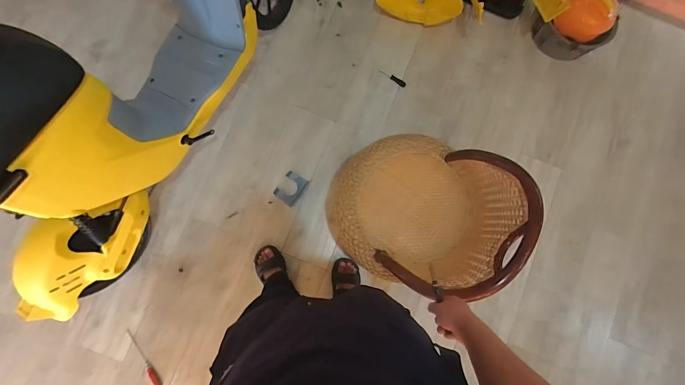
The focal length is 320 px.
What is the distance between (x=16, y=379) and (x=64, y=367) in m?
0.167

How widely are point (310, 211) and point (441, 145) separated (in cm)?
58.5

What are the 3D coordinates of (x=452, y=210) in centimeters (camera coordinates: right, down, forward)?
(34.8, 5.6, 102.6)

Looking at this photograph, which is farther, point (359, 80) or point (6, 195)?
point (359, 80)

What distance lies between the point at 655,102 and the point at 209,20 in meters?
1.835

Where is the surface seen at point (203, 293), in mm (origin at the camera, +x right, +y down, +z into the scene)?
(-546, 397, 1267)

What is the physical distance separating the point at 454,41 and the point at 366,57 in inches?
16.81

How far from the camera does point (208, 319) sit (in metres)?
1.240

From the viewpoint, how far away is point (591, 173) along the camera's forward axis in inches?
55.06

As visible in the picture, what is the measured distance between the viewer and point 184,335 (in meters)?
1.228

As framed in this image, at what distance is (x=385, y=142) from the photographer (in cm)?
106.8

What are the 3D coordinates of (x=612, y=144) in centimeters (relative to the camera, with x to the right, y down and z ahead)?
(120.9, -21.3, 144.6)

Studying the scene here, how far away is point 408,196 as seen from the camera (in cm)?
104.6

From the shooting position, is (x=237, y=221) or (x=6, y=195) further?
(x=237, y=221)

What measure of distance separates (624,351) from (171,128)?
6.411 ft

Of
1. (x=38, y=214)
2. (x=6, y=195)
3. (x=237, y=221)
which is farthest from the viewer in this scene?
(x=237, y=221)

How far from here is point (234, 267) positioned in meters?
1.293

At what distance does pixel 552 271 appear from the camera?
1.406 metres

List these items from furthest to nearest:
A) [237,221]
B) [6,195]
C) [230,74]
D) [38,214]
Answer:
[237,221]
[230,74]
[38,214]
[6,195]

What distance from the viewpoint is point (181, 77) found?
1103 millimetres

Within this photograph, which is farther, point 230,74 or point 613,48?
point 613,48

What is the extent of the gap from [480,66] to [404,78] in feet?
1.177

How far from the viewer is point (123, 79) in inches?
54.61
